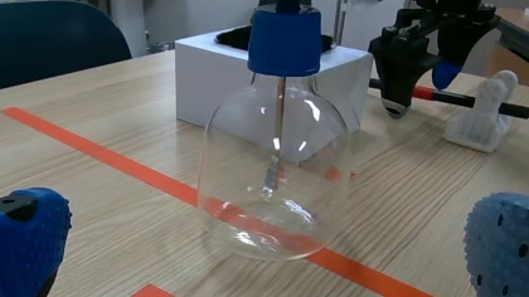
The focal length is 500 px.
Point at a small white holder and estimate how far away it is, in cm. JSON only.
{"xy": [480, 127], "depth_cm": 47.5}
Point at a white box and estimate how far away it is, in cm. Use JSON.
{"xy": [213, 71], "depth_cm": 45.2}
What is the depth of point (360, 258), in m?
0.313
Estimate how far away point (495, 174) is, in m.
0.430
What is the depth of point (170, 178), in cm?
39.7
